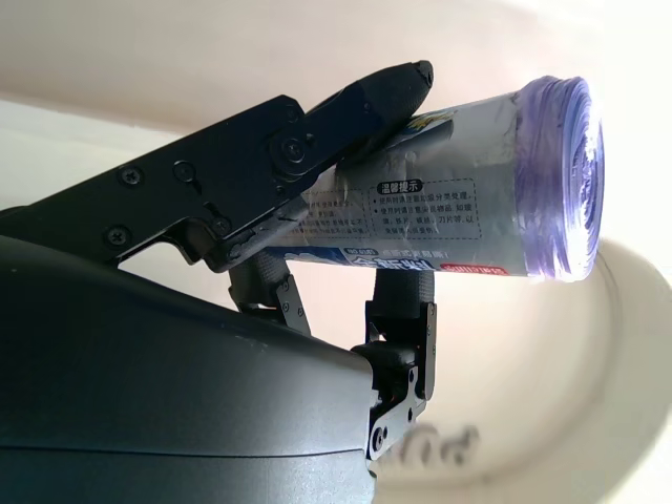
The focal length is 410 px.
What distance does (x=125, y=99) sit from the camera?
651mm

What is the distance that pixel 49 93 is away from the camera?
0.610 meters

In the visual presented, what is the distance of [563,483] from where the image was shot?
86.3 centimetres

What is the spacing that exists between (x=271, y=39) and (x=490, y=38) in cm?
39.4

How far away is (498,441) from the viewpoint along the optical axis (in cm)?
98.2

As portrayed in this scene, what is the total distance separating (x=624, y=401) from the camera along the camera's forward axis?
0.870 metres

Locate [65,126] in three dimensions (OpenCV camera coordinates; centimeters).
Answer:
(-41.6, -18.9, 60.9)

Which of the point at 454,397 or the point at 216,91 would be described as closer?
the point at 216,91

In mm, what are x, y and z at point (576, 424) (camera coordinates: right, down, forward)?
(539, 398, 949)

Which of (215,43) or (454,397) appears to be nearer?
(215,43)

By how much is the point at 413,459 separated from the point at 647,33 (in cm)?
90.1

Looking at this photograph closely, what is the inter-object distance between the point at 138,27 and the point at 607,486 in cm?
115.3

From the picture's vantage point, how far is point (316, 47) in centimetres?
71.9

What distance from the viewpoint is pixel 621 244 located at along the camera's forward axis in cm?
81.2

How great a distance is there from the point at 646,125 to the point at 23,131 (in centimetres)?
112.5

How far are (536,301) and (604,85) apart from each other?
0.469m

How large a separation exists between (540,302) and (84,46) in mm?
987

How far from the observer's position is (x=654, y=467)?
2.548 ft

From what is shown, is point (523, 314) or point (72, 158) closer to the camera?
point (72, 158)

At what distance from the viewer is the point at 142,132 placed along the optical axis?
63.9 cm

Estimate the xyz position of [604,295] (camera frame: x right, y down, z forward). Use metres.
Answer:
(0.609, 0.100, 0.960)
